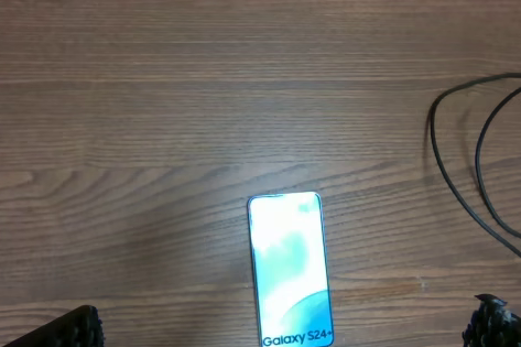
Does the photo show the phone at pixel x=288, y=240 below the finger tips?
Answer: no
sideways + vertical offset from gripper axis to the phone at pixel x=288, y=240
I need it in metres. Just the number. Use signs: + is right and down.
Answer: (0.013, 0.126)
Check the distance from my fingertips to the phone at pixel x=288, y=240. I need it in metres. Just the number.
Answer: 0.270
